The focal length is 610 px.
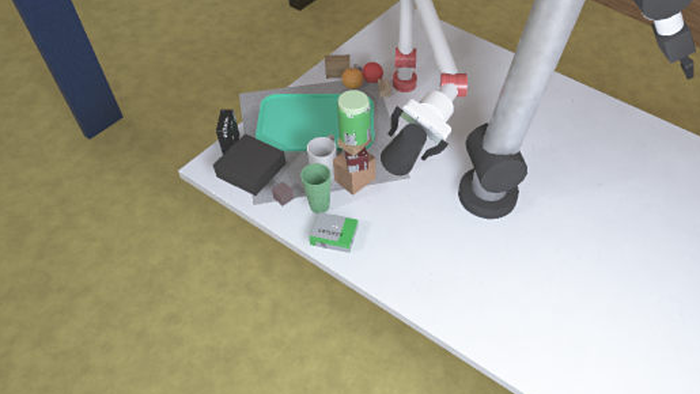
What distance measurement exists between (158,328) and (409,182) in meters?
1.234

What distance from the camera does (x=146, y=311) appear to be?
7.586ft

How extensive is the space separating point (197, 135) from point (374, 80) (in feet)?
4.562

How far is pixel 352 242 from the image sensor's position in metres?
1.379

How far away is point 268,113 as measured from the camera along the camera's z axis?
64.98 inches

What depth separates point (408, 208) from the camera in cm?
143.8

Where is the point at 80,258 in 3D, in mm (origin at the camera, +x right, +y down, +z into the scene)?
(-1009, 233, 2470)

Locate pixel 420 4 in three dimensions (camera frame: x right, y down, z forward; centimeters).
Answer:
(16.7, -45.6, 143.0)

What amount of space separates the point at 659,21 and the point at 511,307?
65.0 cm

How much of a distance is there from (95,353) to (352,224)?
1.295 meters

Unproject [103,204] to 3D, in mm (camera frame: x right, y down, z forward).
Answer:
(-989, 30, 2632)

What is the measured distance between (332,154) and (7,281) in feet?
5.264

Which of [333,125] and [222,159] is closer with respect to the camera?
[222,159]

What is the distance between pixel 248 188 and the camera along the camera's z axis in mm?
1469

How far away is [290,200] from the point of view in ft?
4.800

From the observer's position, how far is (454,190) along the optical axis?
1.466 metres

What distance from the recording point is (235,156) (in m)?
1.496

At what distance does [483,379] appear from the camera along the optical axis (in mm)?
2076

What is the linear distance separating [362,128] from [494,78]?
59.0 centimetres
